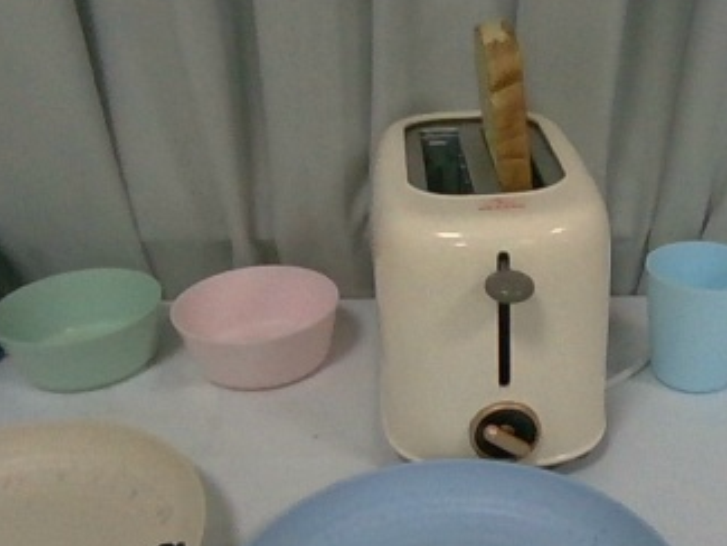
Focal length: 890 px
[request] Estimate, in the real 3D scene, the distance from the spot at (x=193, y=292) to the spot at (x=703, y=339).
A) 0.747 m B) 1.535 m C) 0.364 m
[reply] C) 0.364 m
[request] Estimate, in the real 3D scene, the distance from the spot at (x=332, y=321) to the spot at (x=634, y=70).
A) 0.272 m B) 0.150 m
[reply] A) 0.272 m
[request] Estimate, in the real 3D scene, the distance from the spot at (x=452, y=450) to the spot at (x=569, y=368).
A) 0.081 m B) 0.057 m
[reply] A) 0.081 m
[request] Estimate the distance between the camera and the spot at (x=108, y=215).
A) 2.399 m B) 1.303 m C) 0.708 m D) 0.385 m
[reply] C) 0.708 m
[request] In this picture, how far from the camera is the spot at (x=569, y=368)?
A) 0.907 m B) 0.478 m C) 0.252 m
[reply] B) 0.478 m
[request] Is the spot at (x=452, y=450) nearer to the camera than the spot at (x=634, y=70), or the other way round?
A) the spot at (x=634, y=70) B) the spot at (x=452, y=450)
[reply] B) the spot at (x=452, y=450)
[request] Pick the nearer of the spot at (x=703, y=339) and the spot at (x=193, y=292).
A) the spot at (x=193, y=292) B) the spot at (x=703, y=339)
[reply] B) the spot at (x=703, y=339)
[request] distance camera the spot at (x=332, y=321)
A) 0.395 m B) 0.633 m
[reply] B) 0.633 m
